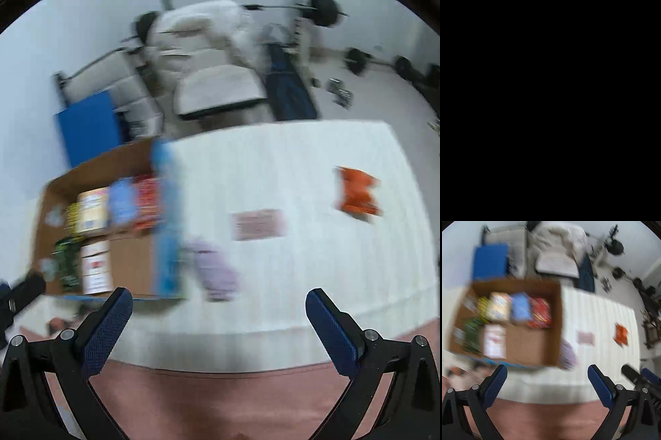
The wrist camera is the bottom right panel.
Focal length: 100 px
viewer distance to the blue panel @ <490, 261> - 574 mm
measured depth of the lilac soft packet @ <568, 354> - 346 mm
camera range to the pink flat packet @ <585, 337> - 377 mm
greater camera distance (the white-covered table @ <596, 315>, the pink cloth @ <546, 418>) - The white-covered table
